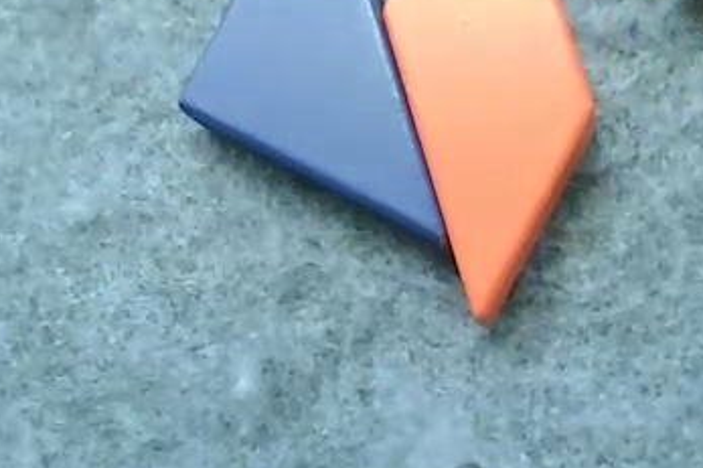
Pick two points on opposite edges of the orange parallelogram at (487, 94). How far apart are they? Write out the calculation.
Actual size ≈ 2.5 cm
Edges: (415, 116), (582, 66)
Size in the image = √((582 − 415)² + (116 − 66)²) = 174 px
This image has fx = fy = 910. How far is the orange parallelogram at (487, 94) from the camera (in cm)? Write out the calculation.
Depth = focal length × actual size / size in the image = 910 × 2.5 / 174 = 13.1 cm
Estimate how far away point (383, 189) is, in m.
0.13
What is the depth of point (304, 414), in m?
0.14
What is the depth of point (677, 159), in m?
0.14
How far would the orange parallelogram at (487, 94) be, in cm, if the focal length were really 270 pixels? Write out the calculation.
Depth = focal length × actual size / size in the image = 270 × 2.5 / 174 = 3.9 cm
